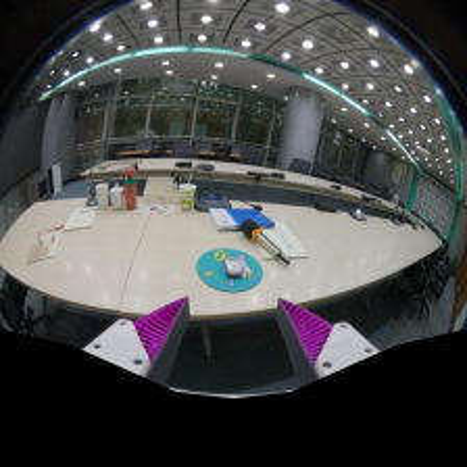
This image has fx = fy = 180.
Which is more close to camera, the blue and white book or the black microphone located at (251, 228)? Should be the black microphone.
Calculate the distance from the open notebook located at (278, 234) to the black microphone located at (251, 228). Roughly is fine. It's about 17 cm.
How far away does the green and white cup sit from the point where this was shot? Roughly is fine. Roughly 87 cm.
